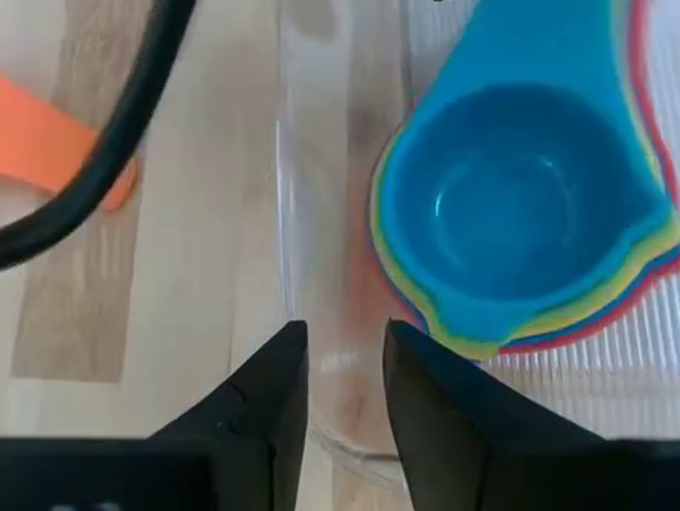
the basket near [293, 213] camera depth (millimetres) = 216
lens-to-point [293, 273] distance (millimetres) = 211
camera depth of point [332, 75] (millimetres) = 230
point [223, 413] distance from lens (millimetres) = 64
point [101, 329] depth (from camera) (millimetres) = 201
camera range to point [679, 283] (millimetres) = 221
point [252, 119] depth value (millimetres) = 223
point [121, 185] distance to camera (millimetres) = 211
